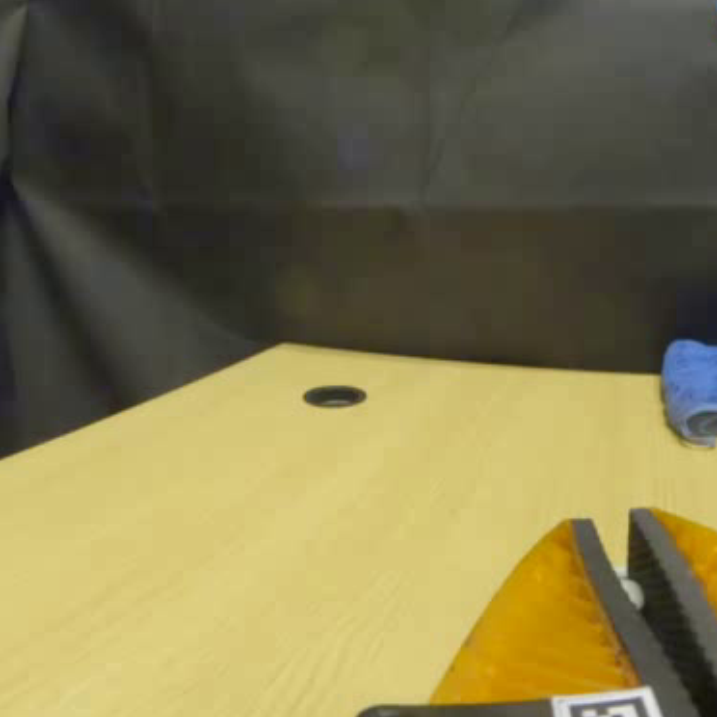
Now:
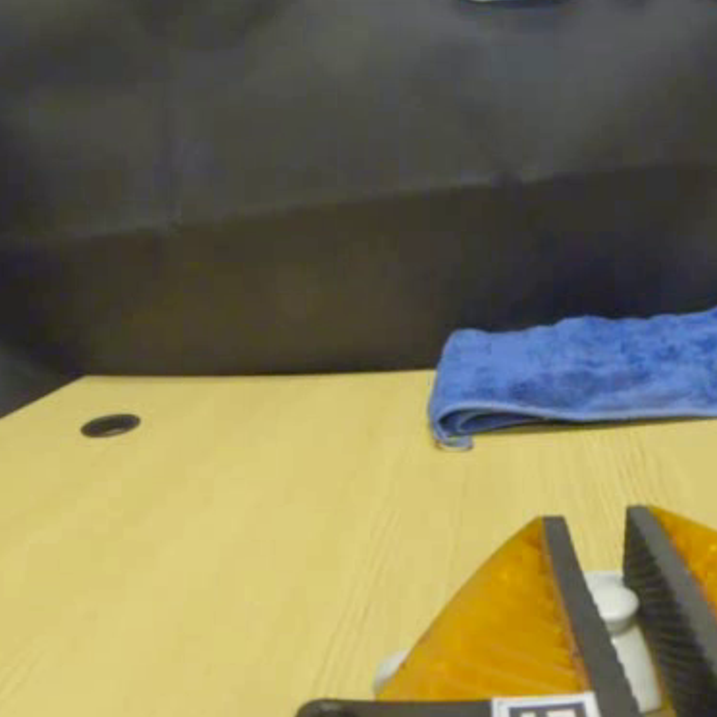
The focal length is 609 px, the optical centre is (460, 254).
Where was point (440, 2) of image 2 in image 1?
[702, 30]
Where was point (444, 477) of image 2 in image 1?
[692, 472]
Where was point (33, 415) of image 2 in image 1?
[243, 377]
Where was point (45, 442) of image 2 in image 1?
[264, 405]
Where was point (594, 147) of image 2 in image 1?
out of view
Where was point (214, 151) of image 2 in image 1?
[475, 141]
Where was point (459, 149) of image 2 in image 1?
[711, 170]
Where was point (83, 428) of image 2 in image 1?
[305, 396]
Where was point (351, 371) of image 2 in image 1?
[570, 368]
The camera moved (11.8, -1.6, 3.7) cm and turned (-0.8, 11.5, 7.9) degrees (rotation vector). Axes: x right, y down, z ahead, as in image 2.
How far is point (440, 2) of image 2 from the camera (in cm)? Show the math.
Same point in image 1: (702, 30)
Lens distortion: too large to triangulate
Depth ≈ 54.6 cm
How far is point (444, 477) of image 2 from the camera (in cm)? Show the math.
Same point in image 1: (692, 472)
Lens distortion: too large to triangulate
Depth ≈ 37.8 cm
